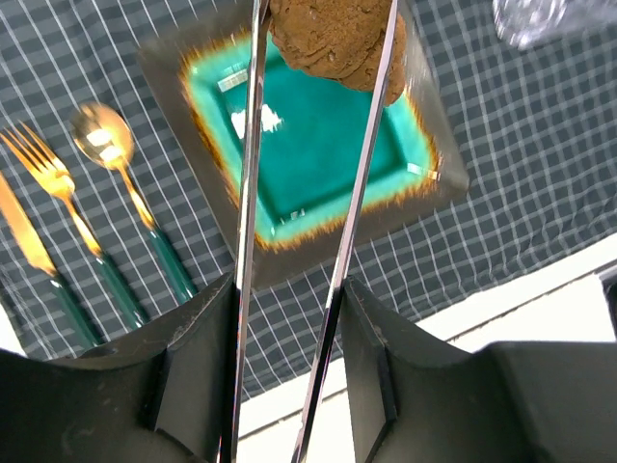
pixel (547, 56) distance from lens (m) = 0.33
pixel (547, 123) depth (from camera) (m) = 0.34
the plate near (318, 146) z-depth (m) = 0.31
